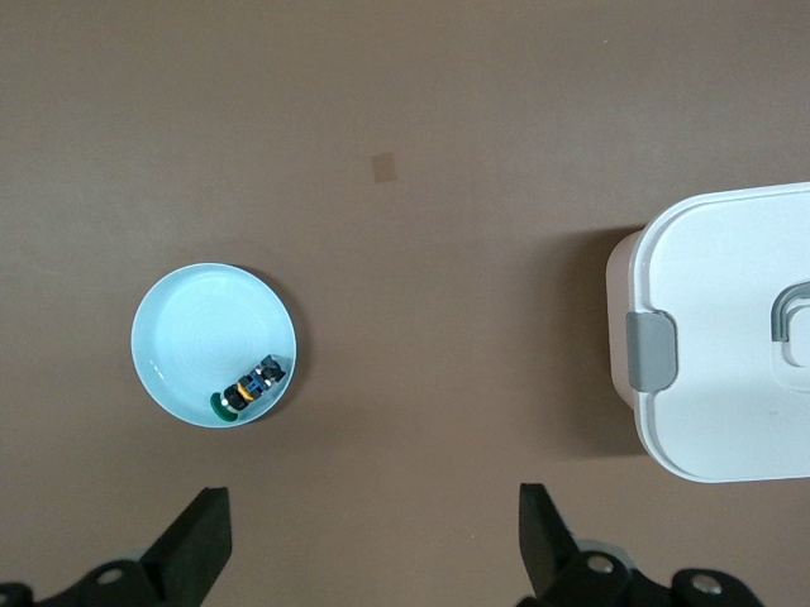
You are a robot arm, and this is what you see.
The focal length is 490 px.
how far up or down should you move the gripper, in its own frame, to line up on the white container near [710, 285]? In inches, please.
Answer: up 2.4 inches
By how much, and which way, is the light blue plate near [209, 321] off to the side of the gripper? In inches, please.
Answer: left 8.5 inches
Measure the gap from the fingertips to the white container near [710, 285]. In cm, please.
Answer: about 33.8 centimetres
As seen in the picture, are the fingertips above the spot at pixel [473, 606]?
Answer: yes
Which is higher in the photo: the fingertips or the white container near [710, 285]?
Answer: the white container near [710, 285]
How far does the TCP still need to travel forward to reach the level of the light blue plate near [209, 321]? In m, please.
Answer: about 0.390 metres
